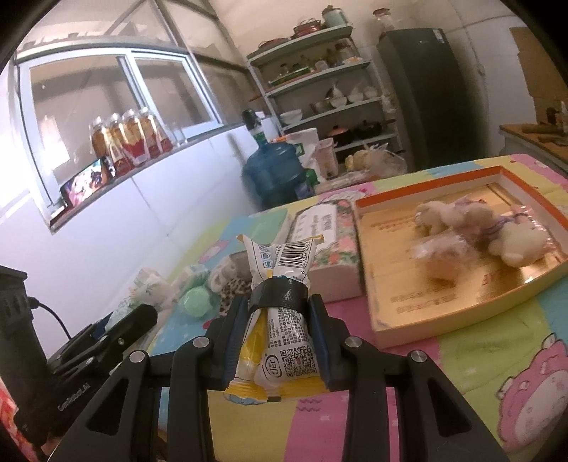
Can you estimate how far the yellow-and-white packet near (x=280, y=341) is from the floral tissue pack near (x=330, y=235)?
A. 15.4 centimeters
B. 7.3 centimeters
A. 15.4 centimeters
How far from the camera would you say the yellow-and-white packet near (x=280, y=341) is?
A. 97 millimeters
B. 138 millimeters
A. 97 millimeters
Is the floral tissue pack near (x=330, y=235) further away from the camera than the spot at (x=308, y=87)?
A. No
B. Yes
A. No
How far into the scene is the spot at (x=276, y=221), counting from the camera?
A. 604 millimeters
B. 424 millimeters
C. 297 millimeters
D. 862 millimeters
C. 297 millimeters
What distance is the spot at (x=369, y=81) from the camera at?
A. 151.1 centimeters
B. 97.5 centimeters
A. 151.1 centimeters
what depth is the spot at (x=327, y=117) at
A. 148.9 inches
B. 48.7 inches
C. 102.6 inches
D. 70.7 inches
D. 70.7 inches
